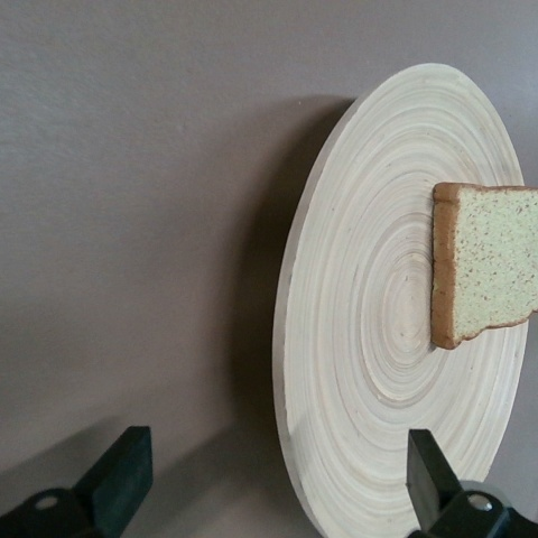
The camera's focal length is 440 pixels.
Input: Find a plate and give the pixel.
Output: (382, 336)
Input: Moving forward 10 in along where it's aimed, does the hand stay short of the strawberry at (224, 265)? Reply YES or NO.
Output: strawberry not found
